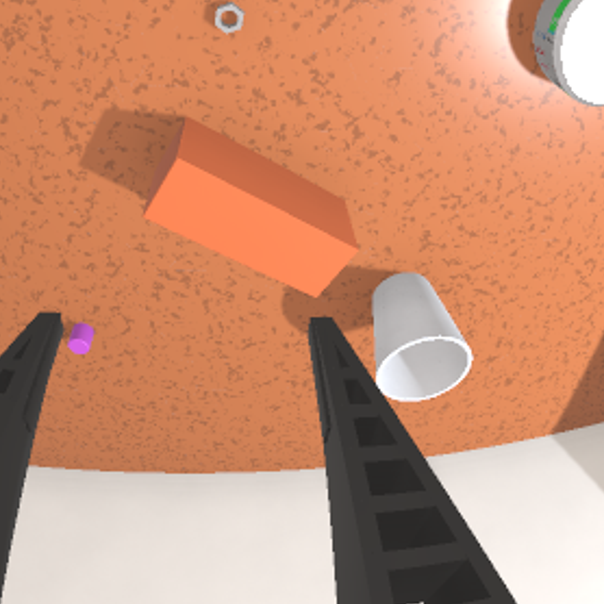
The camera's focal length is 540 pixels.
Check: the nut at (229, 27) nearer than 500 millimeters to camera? Yep.
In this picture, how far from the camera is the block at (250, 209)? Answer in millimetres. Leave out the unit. 310
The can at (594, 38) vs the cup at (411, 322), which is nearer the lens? can
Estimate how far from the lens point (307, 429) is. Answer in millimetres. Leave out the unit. 574
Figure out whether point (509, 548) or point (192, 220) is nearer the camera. point (192, 220)
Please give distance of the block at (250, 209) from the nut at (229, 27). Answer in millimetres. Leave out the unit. 109
